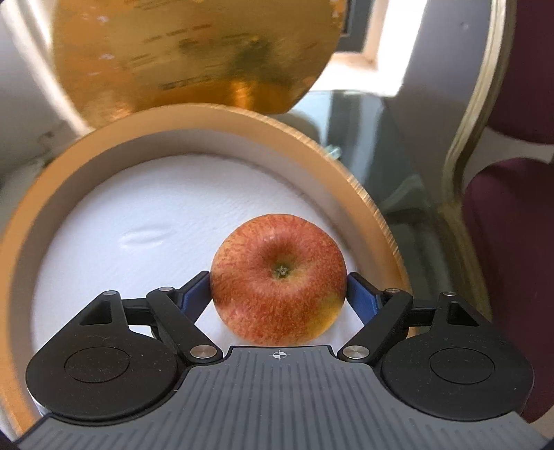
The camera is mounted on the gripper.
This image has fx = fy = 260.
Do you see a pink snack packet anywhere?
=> No.
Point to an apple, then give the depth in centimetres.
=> (279,280), 12.0cm
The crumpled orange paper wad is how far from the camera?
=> Crumpled orange paper wad not found.
